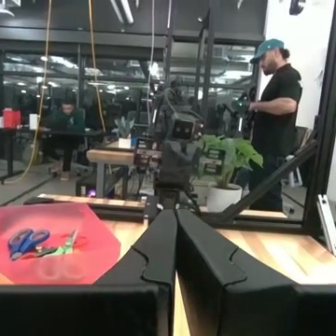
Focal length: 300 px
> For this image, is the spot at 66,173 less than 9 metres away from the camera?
yes
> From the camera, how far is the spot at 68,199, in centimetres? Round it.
I'd estimate 86 centimetres.
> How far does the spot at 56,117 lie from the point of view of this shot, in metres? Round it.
It's roughly 3.88 metres from the lens.
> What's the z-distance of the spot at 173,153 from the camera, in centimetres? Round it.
58 centimetres.
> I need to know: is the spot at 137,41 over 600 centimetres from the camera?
no
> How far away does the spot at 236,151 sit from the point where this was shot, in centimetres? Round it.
Looks like 82 centimetres.
